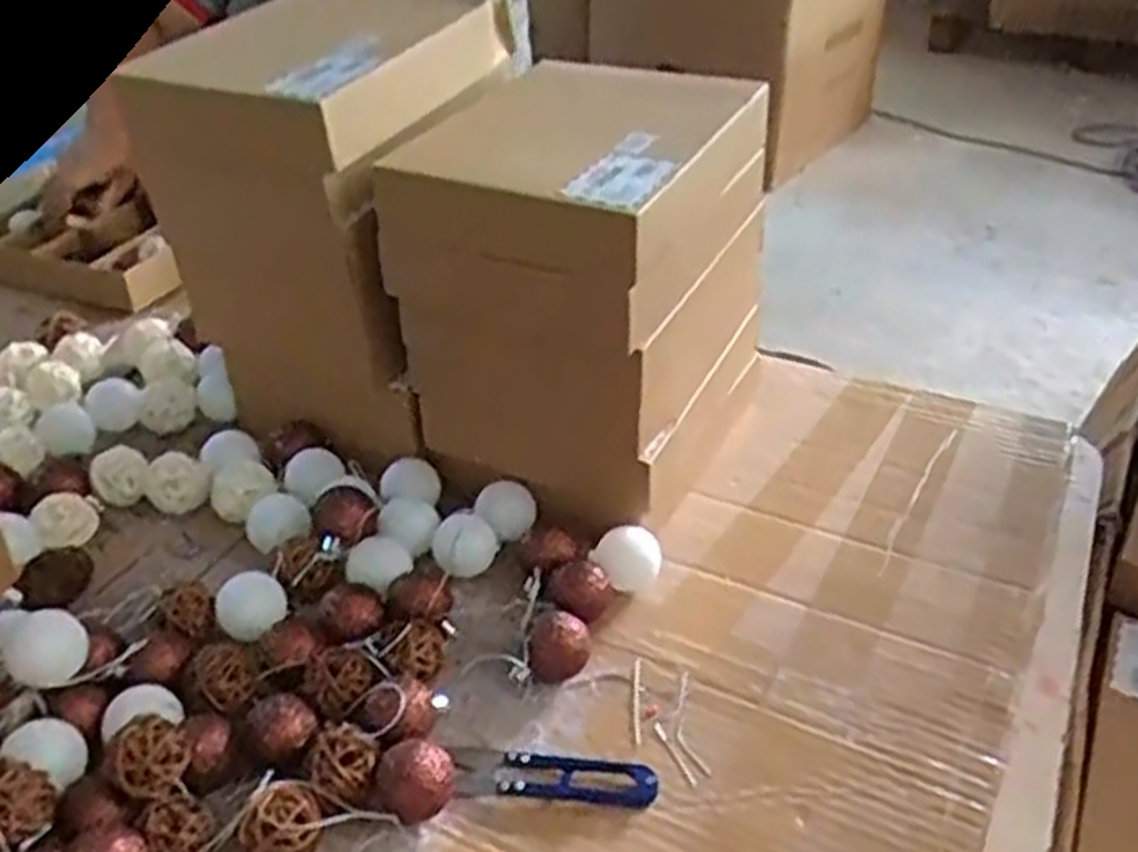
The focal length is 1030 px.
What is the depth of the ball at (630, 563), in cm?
62.2
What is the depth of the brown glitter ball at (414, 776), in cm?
49.9
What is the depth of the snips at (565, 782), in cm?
52.0
